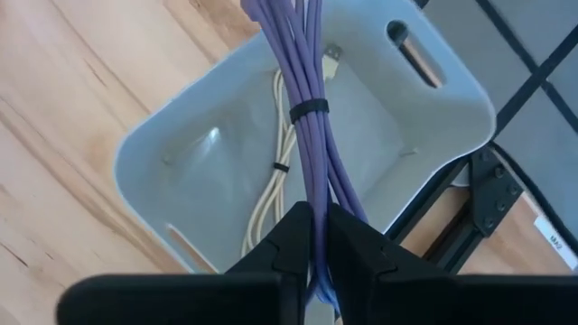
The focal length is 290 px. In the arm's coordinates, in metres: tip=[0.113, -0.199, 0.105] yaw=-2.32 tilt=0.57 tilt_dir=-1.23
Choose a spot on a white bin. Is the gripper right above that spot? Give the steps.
White bin: at (193, 170)
Where the gripper would land: (260, 209)
Offset right in the picture: about -0.049 m
Offset up in the picture: about 0.027 m
Picture right, in the arm's axes = (cos(yaw), sin(yaw)) = (cos(-2.32), sin(-2.32)) = (-0.681, -0.732)
Picture up, in the arm's axes = (-sin(yaw), cos(yaw)) = (0.732, -0.681)
Move = offset right * picture right + offset up * picture up = -0.049 * (-0.681, -0.732) + 0.027 * (0.732, -0.681) = (0.053, 0.017) m
Target = tip + move = (0.113, -0.199) + (0.053, 0.017) = (0.166, -0.182) m
Length of the move = sqrt(0.053^2 + 0.017^2) = 0.056 m
Lined up (within 0.02 m)? 0.056 >= 0.02, so no
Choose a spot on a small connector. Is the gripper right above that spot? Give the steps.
Small connector: at (331, 54)
Where the gripper would land: (260, 209)
Offset right in the picture: about 0.055 m
Offset up in the picture: about 0.125 m
Picture right, in the arm's axes = (cos(yaw), sin(yaw)) = (cos(-2.32), sin(-2.32)) = (-0.681, -0.732)
Picture up, in the arm's axes = (-sin(yaw), cos(yaw)) = (0.732, -0.681)
Move = offset right * picture right + offset up * picture up = 0.055 * (-0.681, -0.732) + 0.125 * (0.732, -0.681) = (0.054, -0.125) m
Target = tip + move = (0.113, -0.199) + (0.054, -0.125) = (0.167, -0.324) m
Length of the move = sqrt(0.054^2 + (-0.125)^2) = 0.136 m
Lined up (within 0.02 m)? 0.136 >= 0.02, so no
